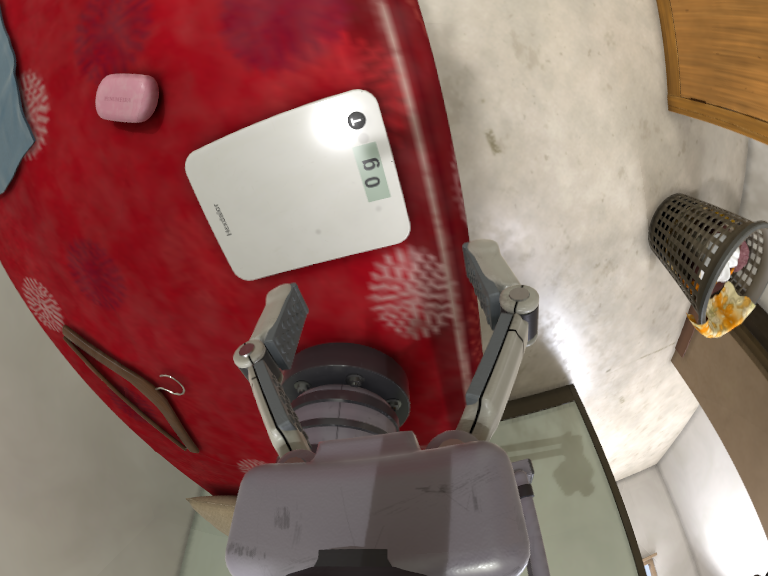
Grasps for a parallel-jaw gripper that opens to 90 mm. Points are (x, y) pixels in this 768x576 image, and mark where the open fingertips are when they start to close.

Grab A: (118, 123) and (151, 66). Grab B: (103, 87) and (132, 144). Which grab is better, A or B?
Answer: A

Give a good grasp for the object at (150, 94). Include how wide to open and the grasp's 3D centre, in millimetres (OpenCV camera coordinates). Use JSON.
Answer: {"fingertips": [[129, 126], [138, 63]], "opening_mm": 76, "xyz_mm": [-286, -219, 268]}

